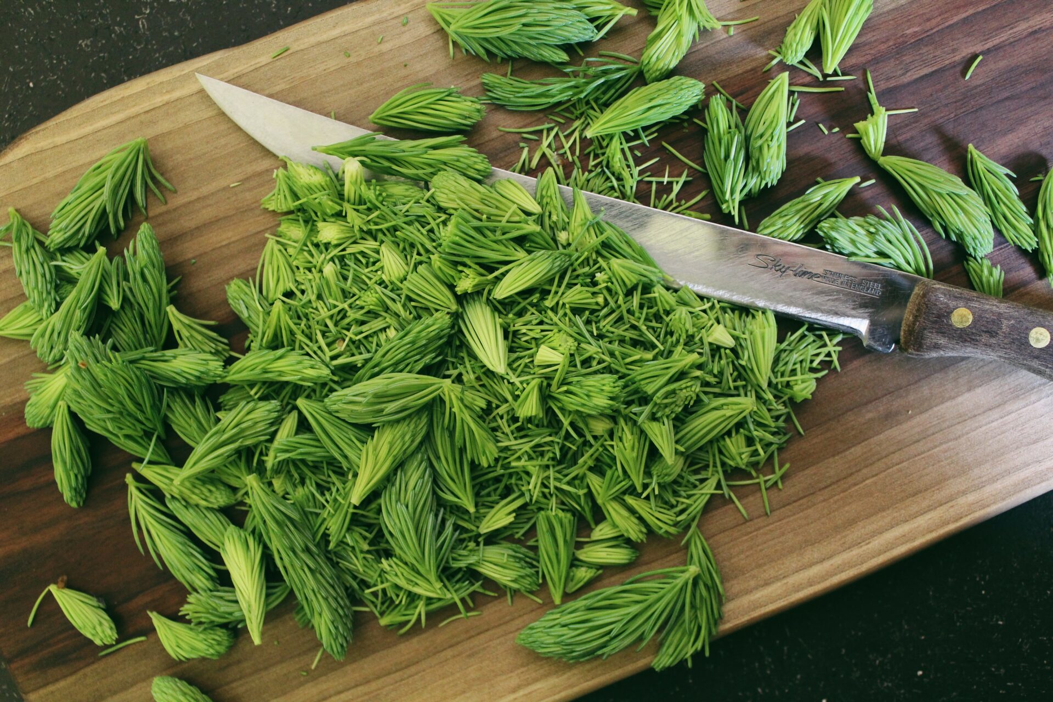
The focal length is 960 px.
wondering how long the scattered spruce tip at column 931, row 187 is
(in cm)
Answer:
Approximately 5.4 centimetres.
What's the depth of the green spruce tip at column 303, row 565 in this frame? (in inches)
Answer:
Approximately 10.8 inches.
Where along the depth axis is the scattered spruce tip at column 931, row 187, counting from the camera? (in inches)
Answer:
Depth: 11.1 inches.
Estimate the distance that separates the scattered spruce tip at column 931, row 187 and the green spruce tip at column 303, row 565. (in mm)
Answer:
I get 214 millimetres.
